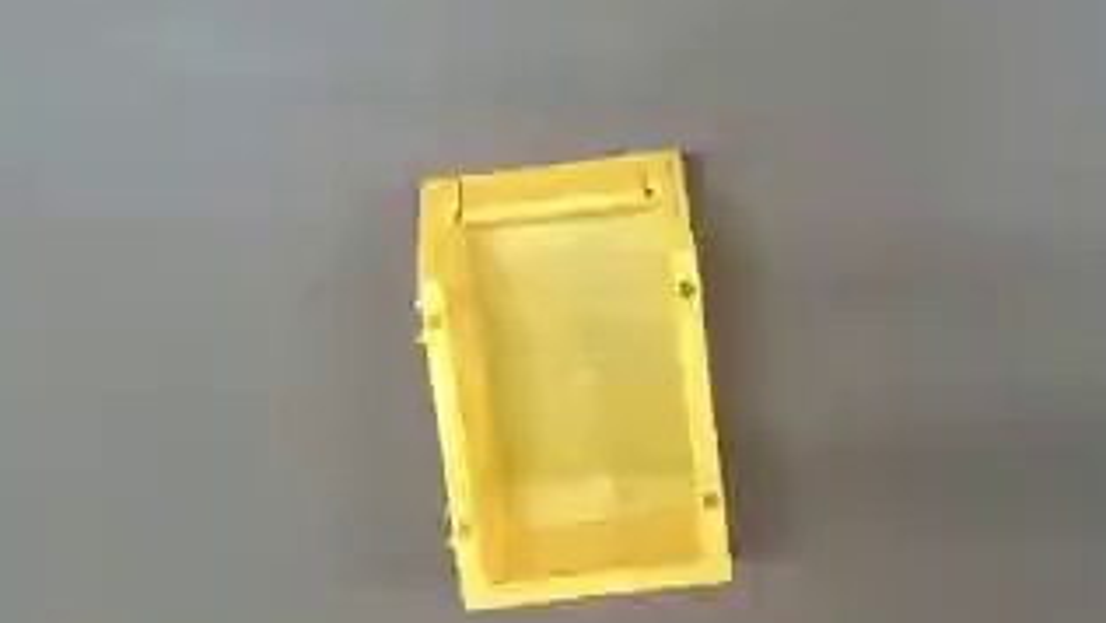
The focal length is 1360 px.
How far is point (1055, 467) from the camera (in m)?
0.641
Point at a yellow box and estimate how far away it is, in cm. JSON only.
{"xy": [575, 383], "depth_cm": 63.2}
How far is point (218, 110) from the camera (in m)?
0.619
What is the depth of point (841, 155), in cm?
61.9
